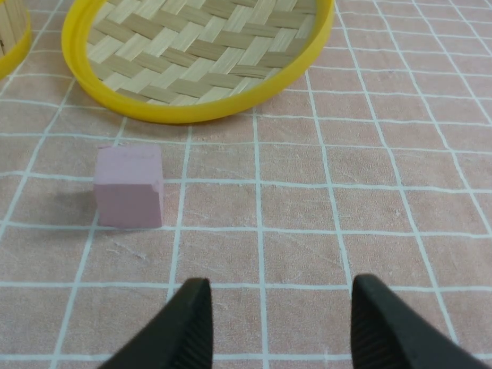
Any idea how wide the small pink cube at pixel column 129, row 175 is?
Around 37 mm
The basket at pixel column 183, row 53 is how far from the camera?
Around 406 mm
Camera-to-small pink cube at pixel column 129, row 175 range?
Around 264 mm
